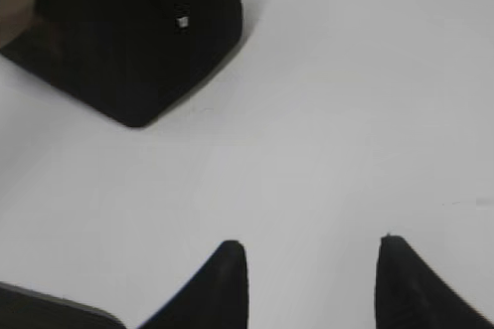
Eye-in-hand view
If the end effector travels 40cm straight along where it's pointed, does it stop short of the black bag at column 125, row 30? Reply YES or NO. NO
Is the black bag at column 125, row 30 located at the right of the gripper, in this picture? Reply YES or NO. NO
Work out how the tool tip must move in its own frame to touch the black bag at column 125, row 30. left 12.1cm, then up 2.6cm, then forward 24.0cm
